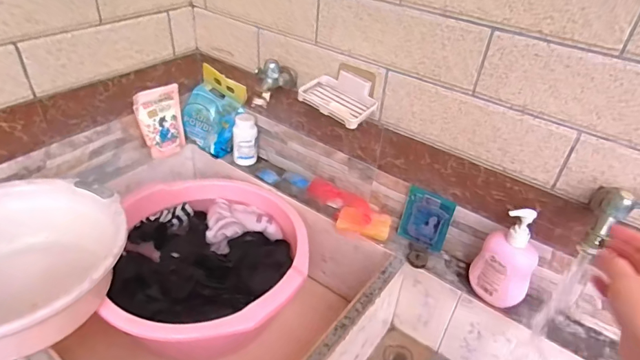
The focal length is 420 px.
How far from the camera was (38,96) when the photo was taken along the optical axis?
0.763m

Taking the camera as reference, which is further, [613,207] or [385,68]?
[385,68]

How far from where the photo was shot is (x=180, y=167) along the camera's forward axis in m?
1.084

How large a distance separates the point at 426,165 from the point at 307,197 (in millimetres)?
292

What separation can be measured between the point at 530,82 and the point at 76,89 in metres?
0.809

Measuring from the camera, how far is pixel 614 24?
497 mm

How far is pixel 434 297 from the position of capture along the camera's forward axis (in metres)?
0.784

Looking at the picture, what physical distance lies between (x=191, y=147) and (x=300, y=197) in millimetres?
342

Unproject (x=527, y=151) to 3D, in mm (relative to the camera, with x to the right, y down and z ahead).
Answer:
(314, -43, 628)

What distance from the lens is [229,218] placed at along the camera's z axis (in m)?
0.927

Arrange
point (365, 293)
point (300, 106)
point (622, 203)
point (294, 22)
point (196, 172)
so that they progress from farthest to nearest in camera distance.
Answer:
point (196, 172), point (300, 106), point (294, 22), point (365, 293), point (622, 203)

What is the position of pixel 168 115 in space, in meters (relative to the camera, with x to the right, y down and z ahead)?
(-0.362, -0.154, 0.991)

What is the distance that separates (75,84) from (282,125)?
16.55 inches

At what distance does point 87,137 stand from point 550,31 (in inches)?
34.07

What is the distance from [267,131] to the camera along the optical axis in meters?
0.985

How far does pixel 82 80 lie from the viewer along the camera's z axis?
81.9cm

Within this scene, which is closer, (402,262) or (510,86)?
(510,86)

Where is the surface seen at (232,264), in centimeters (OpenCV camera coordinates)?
(-16.7, 16.1, 79.2)

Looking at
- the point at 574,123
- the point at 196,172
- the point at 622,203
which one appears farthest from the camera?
the point at 196,172

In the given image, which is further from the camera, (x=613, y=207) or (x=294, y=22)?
(x=294, y=22)

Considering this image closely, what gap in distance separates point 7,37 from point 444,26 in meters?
0.707

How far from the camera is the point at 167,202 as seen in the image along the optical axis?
0.928 metres

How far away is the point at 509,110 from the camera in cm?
61.6
